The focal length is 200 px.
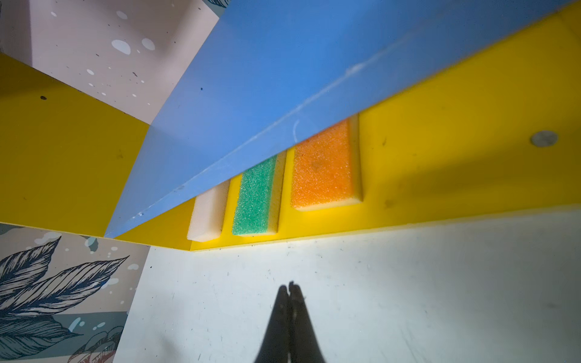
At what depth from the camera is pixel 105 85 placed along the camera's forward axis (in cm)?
50.4

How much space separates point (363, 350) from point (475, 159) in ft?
0.486

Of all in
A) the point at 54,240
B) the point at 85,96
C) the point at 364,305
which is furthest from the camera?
the point at 54,240

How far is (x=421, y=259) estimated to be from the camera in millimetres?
145

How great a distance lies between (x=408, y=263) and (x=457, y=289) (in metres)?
0.030

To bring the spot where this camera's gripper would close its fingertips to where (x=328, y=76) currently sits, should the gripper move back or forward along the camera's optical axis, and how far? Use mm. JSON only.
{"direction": "back", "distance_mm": 40}

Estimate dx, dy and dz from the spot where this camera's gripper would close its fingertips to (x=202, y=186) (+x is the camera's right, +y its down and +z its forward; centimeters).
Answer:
(-4.6, -4.6, 1.7)

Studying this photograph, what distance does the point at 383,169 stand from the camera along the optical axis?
0.173 metres

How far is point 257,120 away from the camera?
74 millimetres

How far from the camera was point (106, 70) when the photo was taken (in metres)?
0.466

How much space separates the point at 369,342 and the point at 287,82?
0.574 feet

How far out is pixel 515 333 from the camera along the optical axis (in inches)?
4.21

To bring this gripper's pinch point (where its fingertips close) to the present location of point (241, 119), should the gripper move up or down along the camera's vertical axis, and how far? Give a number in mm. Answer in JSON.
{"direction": "up", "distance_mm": 74}

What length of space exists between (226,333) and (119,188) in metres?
0.273

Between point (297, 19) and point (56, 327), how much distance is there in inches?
32.59

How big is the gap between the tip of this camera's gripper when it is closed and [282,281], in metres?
0.142

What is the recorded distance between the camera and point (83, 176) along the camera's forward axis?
307 mm

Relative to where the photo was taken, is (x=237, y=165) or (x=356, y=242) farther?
(x=356, y=242)

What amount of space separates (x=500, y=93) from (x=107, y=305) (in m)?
0.883

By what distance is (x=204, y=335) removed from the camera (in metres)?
0.290

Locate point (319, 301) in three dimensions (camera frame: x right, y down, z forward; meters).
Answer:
(0.027, 0.106, 0.187)

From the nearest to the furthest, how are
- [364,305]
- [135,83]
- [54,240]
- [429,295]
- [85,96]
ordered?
[429,295] < [364,305] < [85,96] < [135,83] < [54,240]

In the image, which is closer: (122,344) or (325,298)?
(325,298)

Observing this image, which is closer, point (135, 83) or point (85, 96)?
point (85, 96)

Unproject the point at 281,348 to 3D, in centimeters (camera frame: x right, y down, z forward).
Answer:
(-0.2, 4.8, 6.1)

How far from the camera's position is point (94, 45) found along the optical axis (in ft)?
1.364

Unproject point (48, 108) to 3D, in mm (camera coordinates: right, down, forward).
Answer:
(-351, -96, 297)
